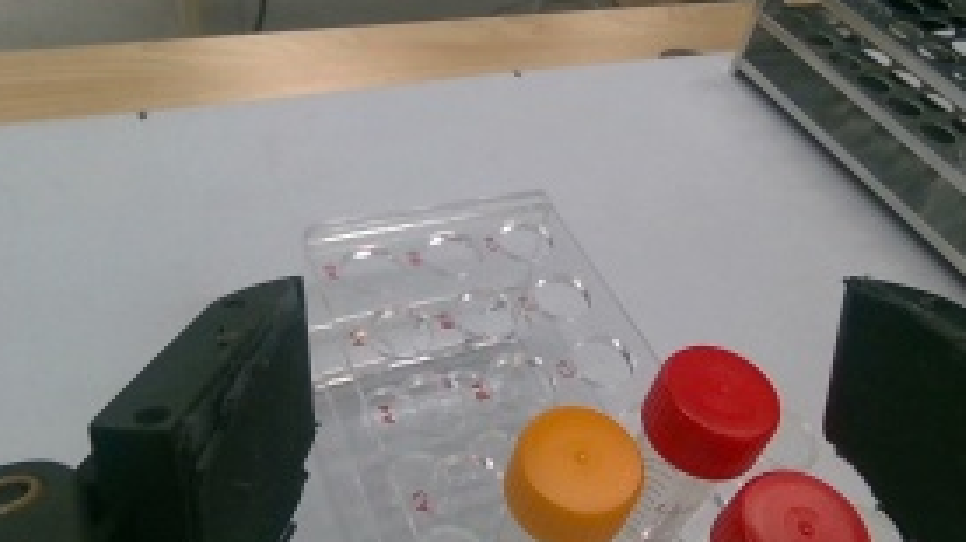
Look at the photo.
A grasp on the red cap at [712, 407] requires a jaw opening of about 20 mm.
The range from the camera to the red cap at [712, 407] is 122 mm.
